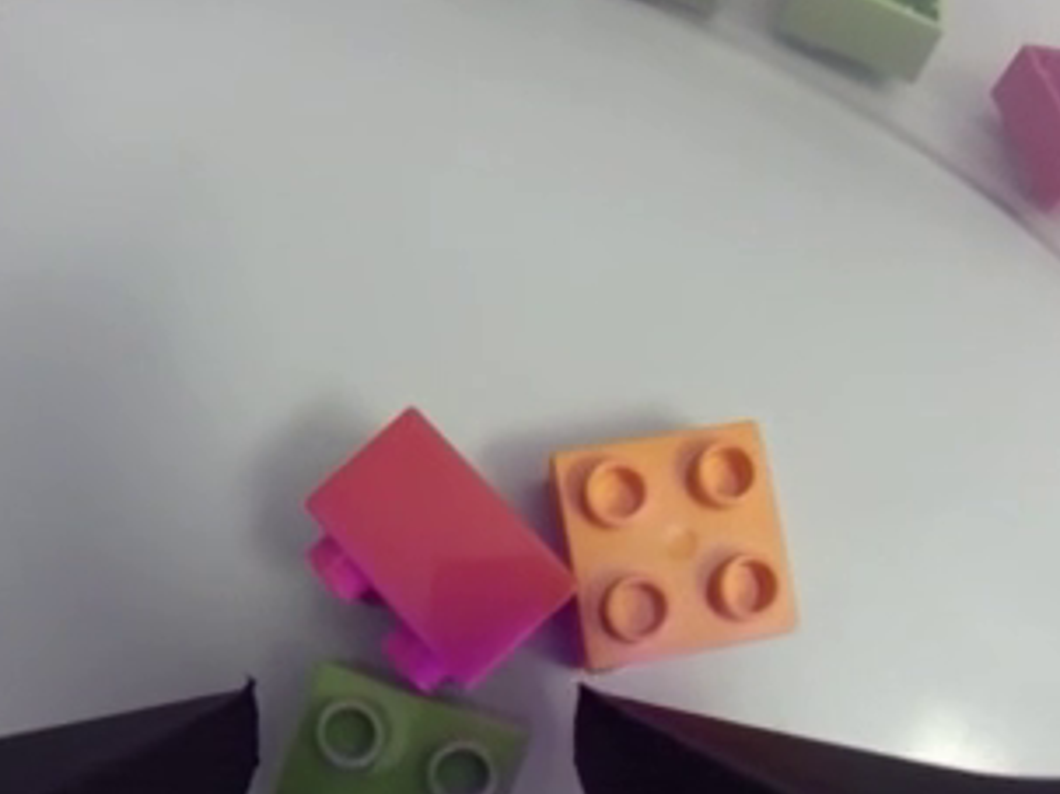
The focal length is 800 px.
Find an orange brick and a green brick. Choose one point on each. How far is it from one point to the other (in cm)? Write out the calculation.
Orange brick: at (673, 526), depth ≈ 10.7 cm
Green brick: at (400, 771), depth ≈ 11.1 cm
Offset across the image ≈ 5.2 cm
Depth offset = 11.1 - 10.7 = 0.4 cm
Straight-line distance = √(offset across the image² + depth offset²) = √(5.2² + 0.4²) = 5.2 cm
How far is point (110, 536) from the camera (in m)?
0.136
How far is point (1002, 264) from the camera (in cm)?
12.7
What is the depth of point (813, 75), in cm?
13.7
